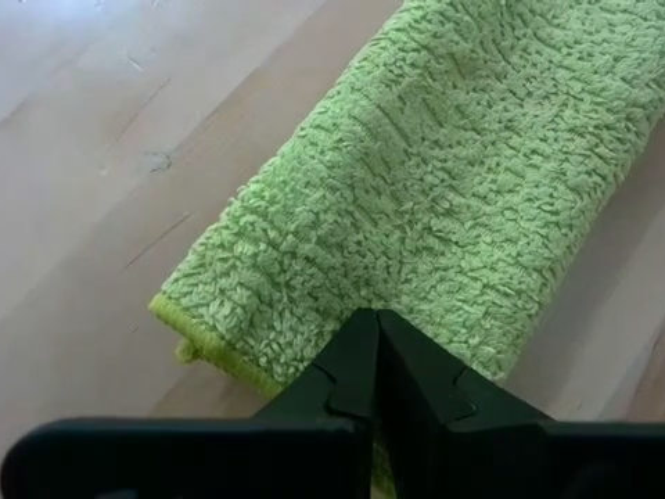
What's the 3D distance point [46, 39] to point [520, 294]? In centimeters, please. roughly 15.2 cm
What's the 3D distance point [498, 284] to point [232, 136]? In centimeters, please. roughly 8.2 cm
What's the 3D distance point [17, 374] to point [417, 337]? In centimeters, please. roughly 9.9 cm
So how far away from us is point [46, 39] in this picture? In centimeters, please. roughly 13.4 cm
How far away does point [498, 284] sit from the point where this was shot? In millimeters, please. roughly 108 mm
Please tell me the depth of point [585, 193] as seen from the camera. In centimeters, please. roughly 11.3 cm
